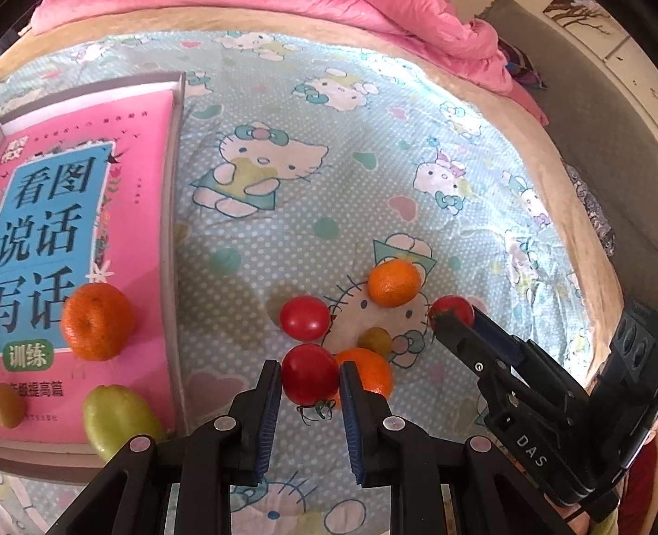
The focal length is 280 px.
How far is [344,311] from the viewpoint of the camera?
0.20 meters

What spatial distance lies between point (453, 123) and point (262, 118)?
0.35m

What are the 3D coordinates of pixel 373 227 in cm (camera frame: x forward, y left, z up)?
(23.9, -3.8, 3.5)

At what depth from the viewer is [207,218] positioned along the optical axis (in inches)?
7.16

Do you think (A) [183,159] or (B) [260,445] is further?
(A) [183,159]

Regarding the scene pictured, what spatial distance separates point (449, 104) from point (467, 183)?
220 millimetres

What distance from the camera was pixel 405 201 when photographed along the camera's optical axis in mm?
268

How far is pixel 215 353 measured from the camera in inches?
5.99

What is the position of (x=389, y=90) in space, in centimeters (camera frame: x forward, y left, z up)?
(36.7, -9.3, 27.0)

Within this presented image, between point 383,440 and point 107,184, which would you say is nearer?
point 383,440

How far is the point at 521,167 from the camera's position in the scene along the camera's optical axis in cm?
43.9

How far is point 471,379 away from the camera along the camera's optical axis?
207 mm

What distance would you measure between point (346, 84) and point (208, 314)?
33.9cm

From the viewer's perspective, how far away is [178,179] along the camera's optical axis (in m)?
0.18

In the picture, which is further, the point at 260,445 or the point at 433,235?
the point at 433,235

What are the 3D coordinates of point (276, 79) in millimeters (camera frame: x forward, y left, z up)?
(284, 58, 228)

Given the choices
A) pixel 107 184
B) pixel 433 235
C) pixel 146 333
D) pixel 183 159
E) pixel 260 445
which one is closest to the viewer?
pixel 260 445

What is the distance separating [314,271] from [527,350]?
0.17m

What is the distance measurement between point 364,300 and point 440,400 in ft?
0.33

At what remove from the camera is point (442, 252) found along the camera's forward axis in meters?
0.26

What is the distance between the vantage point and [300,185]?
0.22 metres

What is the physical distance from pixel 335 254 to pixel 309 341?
7.1 centimetres

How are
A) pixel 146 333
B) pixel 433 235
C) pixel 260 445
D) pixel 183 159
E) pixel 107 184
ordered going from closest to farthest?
pixel 260 445, pixel 146 333, pixel 107 184, pixel 183 159, pixel 433 235
